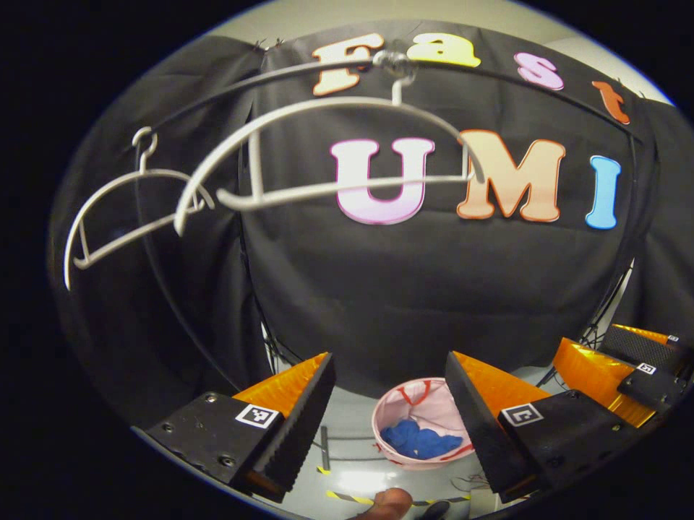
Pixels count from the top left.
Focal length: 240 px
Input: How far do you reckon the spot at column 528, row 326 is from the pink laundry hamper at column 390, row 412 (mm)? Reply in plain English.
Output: The vector from the spot at column 528, row 326 to the pink laundry hamper at column 390, row 412 has a length of 576 millimeters.
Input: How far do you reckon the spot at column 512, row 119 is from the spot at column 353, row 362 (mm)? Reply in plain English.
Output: The vector from the spot at column 512, row 119 to the spot at column 353, row 362 has a length of 1172 millimeters.
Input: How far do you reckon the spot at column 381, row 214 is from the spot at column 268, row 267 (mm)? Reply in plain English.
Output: The vector from the spot at column 381, row 214 to the spot at column 268, row 267 has a length of 480 millimeters.
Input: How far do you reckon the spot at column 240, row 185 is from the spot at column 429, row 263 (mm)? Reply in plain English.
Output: The vector from the spot at column 240, row 185 to the spot at column 429, row 263 has a length of 739 millimeters.
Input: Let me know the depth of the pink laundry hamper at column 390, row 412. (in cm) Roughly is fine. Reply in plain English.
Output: The estimated depth of the pink laundry hamper at column 390, row 412 from the camera is 60 centimeters.
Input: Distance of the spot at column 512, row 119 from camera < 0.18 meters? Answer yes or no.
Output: no
